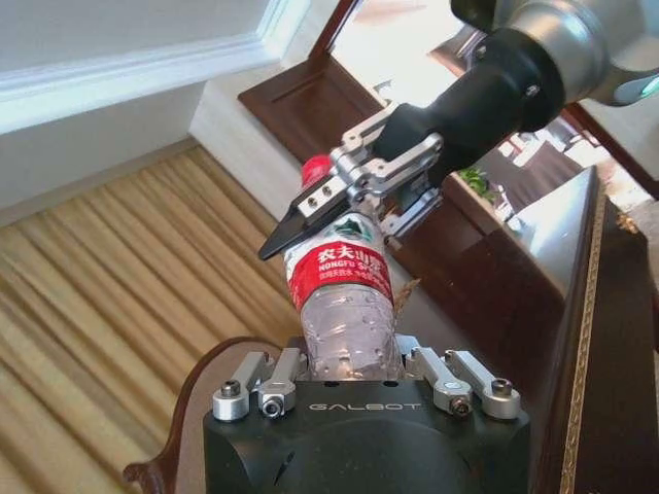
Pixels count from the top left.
Along the viewing direction, how far away is the spot at pixel (485, 182)? (Unit: m) -> 3.68 m
Along the viewing direction, how far away is the spot at pixel (144, 208)? (Unit: m) -> 2.70 m
Along the viewing direction, how far away is the spot at pixel (464, 320)? (Unit: m) -> 0.60 m
Along the viewing direction, how far away is the spot at pixel (127, 349)? (Unit: m) -> 2.20 m
Along the viewing direction, how far away is the spot at pixel (593, 127)? (Unit: m) -> 2.00 m
Along the viewing direction, how far away is the spot at pixel (75, 342)? (Unit: m) -> 2.09 m
Is the gap between the camera and the spot at pixel (168, 328) smaller than 1 m? -> no
How much distance lies between the spot at pixel (75, 342) and the spot at pixel (485, 182), point to point? (Unit: m) -> 3.35 m
